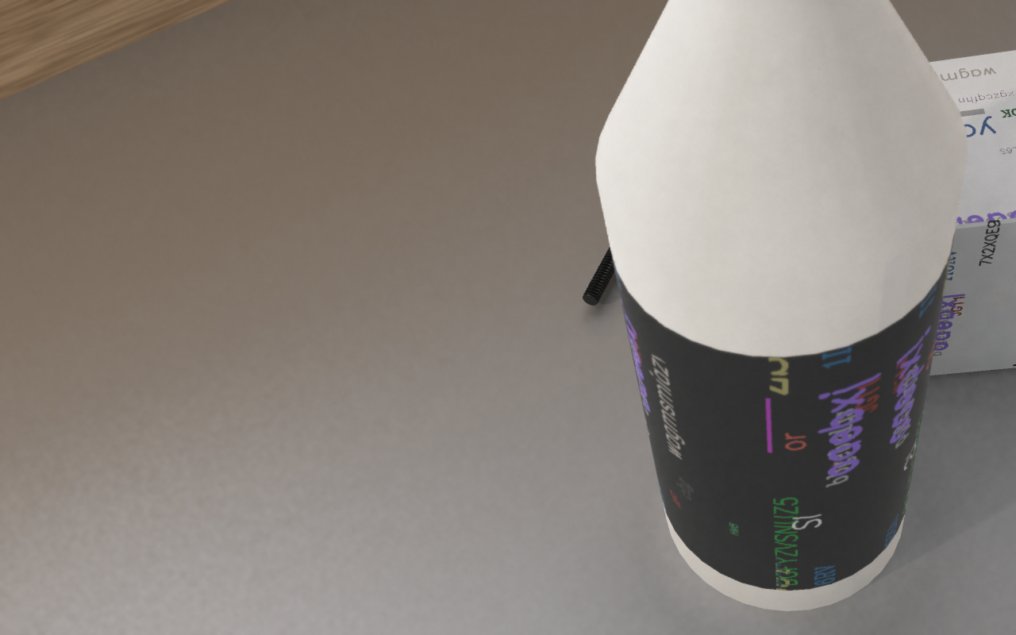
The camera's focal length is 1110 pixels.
what depth is the point at 933,614 at
Approximately 303 millimetres.

Is the point at 801,225 nearer the camera than the point at 688,517 is? Answer yes or no.
Yes

Estimate depth: the point at 1008,155.
Looks like 299 millimetres.

Need to know the nearer one: the point at 714,591 or the point at 27,521.
The point at 714,591, it seems.

